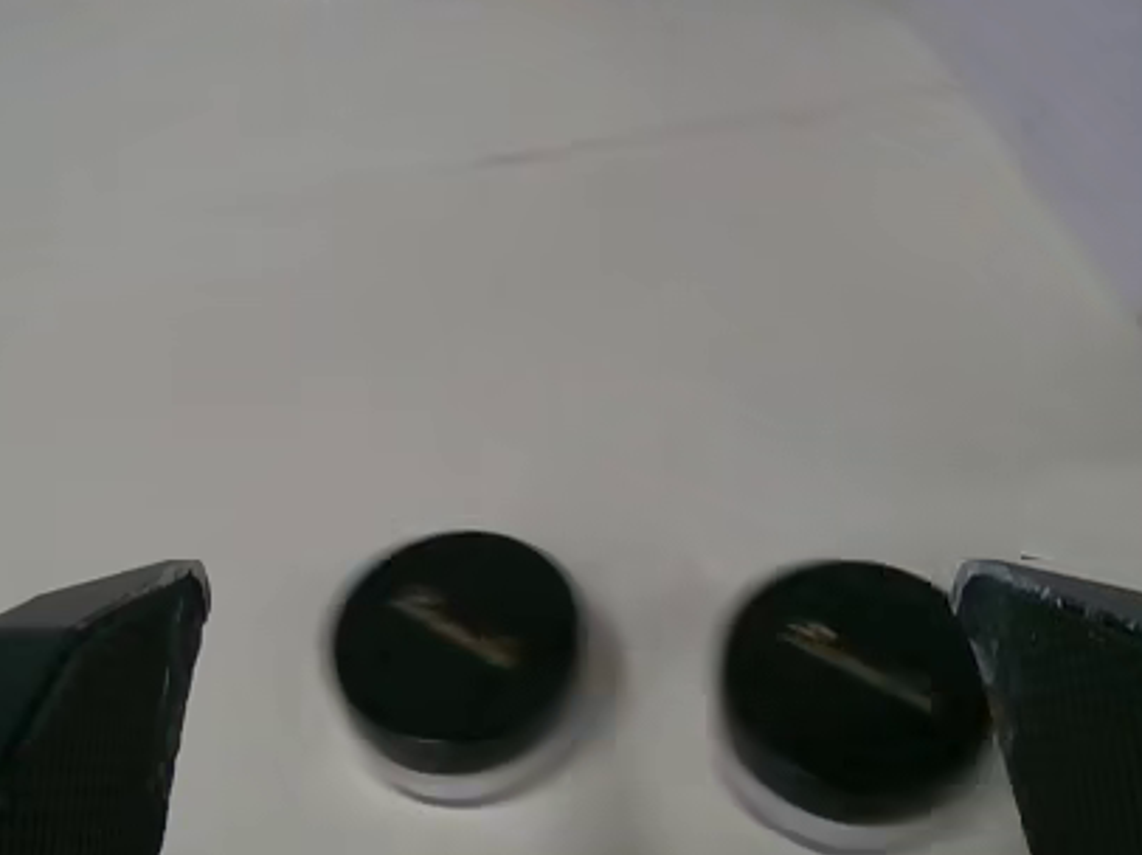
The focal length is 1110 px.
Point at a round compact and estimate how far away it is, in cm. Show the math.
Location: (459, 628)
Endpoints: (457, 532), (457, 802)
Size in the image = 802 - 532 = 270 px
True size ~ 5.5 cm
Distance from the camera = focal length * true size / size in the image = 1110 * 5.5 / 270 = 22.6 cm
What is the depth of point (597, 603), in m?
0.249
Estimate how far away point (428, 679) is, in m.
0.213
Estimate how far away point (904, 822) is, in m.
0.194
